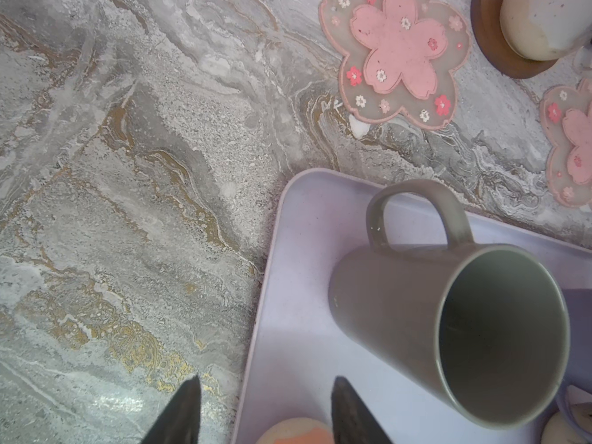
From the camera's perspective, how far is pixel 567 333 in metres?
0.162

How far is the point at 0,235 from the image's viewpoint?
17.8 centimetres

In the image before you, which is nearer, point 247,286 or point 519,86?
point 247,286

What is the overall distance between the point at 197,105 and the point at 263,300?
148mm

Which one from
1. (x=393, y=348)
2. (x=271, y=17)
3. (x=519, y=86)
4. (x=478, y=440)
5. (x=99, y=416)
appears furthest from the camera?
(x=519, y=86)

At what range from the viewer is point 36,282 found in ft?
0.601

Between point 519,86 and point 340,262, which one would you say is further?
point 519,86

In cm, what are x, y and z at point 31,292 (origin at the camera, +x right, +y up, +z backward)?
(-17.8, -4.4, -18.2)

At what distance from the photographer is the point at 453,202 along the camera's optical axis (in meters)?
0.161

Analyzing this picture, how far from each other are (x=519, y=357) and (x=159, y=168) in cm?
25.0

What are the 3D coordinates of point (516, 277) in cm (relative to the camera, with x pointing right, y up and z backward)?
(11.6, -2.8, -17.2)

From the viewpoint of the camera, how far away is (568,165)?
340 millimetres

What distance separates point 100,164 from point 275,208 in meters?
0.132

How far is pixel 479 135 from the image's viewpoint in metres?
0.310

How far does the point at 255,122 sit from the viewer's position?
238 mm

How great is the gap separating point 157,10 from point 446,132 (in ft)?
0.885

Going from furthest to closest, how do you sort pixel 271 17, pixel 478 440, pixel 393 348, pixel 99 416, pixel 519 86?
pixel 519 86 > pixel 478 440 > pixel 271 17 > pixel 99 416 > pixel 393 348

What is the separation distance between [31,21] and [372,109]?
26.8cm

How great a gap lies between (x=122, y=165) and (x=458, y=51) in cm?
32.2

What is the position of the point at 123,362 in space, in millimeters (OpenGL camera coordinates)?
(-122, -92, -197)

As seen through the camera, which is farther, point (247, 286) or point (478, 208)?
point (478, 208)

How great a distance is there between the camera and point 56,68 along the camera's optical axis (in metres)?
0.195

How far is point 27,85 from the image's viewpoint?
0.188 meters
